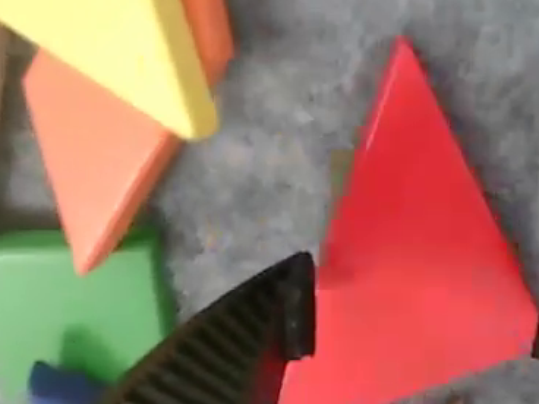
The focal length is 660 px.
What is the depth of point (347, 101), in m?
0.12
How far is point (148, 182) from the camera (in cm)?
11.4
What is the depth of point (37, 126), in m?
0.11
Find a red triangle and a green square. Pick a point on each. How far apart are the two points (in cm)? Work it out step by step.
Red triangle: at (424, 303), depth ≈ 13.0 cm
Green square: at (95, 322), depth ≈ 13.0 cm
Gap across the image ≈ 6.4 cm
Depth gap = 13.0 - 13.0 = 0.0 cm
Total distance = √(gap across the image² + depth gap²) = √(6.4² + 0.0²) = 6.4 cm
